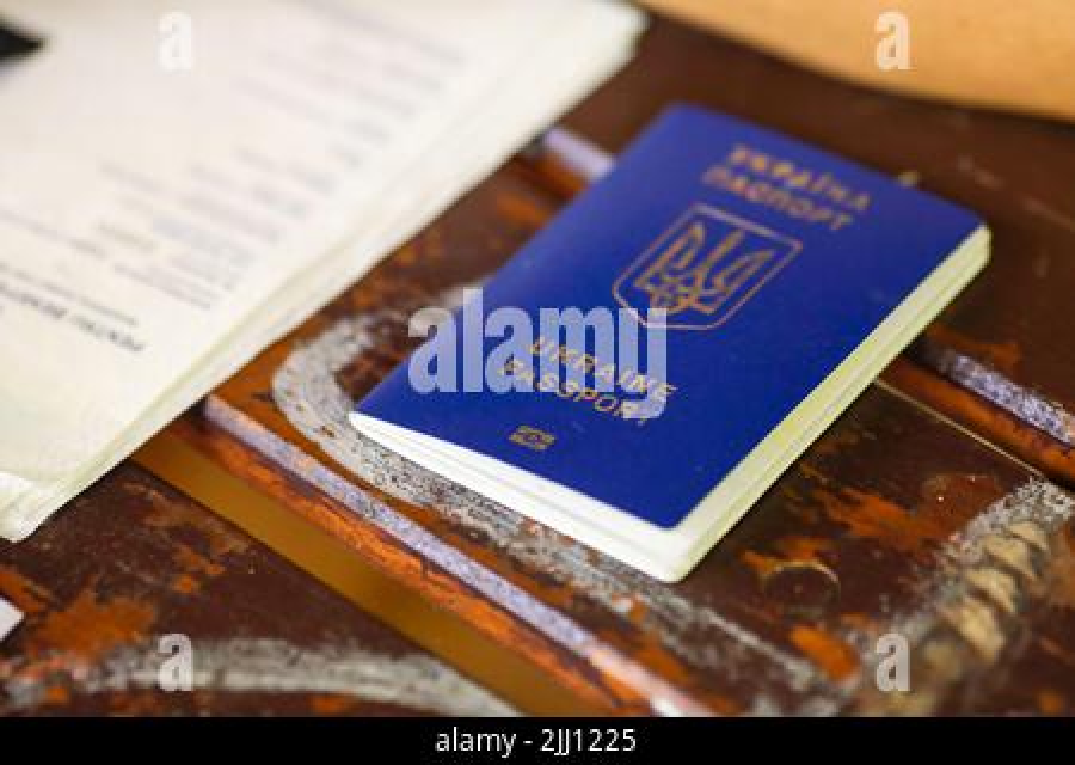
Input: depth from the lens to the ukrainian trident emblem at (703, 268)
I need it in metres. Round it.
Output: 0.49 metres
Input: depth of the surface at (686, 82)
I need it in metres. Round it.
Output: 0.56 metres
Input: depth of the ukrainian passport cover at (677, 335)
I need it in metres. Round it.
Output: 0.48 metres
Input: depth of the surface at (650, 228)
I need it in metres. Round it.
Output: 0.50 metres
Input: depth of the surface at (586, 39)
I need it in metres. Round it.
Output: 0.57 metres
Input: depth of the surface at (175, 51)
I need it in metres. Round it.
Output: 0.57 metres
